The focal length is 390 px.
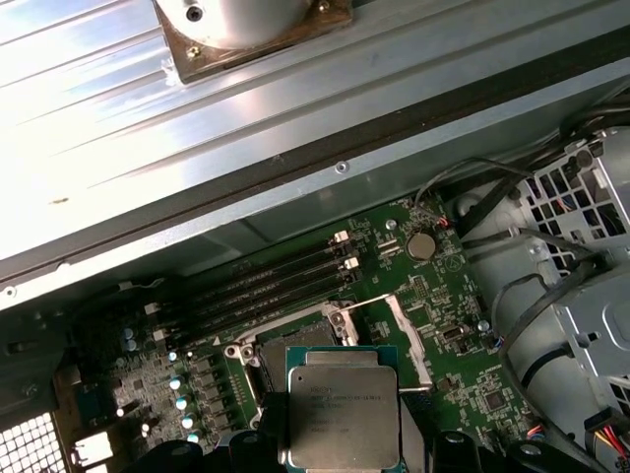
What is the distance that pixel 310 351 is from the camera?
0.512 feet

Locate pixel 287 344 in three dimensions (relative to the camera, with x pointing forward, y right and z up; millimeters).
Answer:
(287, -20, -76)

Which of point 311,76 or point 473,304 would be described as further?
point 311,76

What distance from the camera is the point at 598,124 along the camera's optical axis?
8.87 inches

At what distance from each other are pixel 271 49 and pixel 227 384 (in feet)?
0.894

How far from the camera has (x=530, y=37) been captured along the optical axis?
31.9 centimetres

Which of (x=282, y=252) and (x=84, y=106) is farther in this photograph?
(x=84, y=106)

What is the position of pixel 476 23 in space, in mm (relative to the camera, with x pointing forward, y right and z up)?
(323, 136, 183)

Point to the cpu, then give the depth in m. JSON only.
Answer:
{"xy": [344, 410], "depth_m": 0.148}

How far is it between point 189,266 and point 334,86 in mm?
186

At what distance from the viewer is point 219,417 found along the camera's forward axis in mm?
281

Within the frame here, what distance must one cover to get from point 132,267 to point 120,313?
98 millimetres

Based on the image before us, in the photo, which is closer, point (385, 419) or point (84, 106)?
point (385, 419)

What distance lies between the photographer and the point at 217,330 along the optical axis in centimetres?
29.2

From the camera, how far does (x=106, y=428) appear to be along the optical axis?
26.5cm

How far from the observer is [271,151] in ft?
1.045

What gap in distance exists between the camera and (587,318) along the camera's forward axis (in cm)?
20.5

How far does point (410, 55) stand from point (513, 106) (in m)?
0.198
